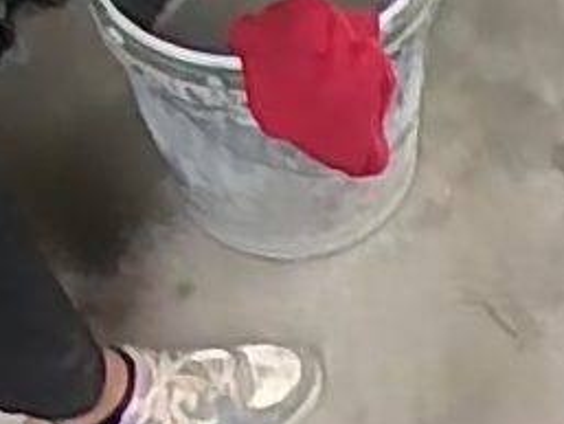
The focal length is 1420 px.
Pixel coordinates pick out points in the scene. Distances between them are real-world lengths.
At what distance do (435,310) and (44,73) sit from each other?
1.657 ft

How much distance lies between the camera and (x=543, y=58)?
1610mm

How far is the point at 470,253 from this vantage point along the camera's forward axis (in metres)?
1.439

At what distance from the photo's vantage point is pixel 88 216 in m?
1.616

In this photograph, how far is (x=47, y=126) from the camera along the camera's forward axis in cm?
158.7

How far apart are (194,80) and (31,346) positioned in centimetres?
24.8

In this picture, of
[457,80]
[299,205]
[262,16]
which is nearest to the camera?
[262,16]

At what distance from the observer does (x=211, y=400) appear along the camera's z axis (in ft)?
4.284

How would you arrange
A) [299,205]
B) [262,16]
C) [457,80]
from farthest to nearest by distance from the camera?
1. [457,80]
2. [299,205]
3. [262,16]

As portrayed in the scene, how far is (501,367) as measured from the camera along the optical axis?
54.32 inches

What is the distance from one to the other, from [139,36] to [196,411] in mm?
347

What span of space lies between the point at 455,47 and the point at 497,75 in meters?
0.055

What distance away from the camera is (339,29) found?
112.2cm

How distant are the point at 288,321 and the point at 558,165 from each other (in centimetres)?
33.7

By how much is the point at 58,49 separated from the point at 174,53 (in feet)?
1.449

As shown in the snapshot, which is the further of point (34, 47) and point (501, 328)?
point (34, 47)

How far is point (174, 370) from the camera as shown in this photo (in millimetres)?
1288

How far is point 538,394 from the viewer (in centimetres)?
136.5

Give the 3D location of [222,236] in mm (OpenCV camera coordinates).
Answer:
(-58, 24, 1427)

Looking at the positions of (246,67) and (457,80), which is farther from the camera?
(457,80)

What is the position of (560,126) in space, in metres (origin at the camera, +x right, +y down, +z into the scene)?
(0.297, -0.092, 1.501)

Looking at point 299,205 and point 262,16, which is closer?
point 262,16

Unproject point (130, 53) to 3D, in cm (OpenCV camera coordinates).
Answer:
(-12.3, -12.9, 118.9)
